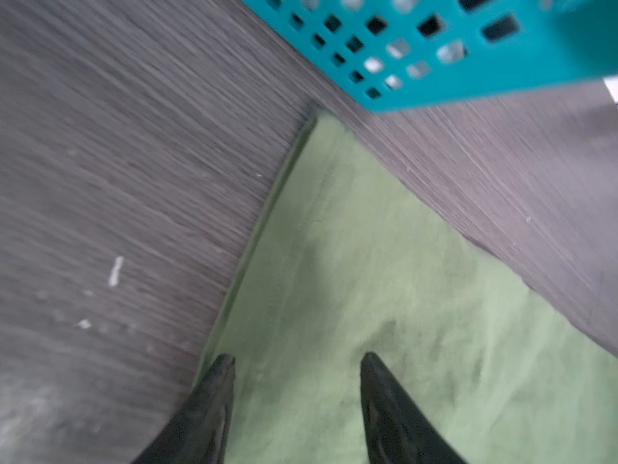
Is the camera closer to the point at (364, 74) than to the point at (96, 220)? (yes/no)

No.

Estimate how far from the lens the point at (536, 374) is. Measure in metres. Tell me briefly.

I'd estimate 0.206 meters.

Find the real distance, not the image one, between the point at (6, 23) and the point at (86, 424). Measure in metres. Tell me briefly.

Around 0.124 meters.

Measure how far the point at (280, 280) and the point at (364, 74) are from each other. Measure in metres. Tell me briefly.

0.090 meters or so.

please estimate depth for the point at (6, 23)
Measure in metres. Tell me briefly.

0.074 meters.

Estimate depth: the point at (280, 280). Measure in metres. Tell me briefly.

Roughly 0.116 meters from the viewpoint.

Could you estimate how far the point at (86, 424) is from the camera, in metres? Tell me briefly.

I'd say 0.083 meters.

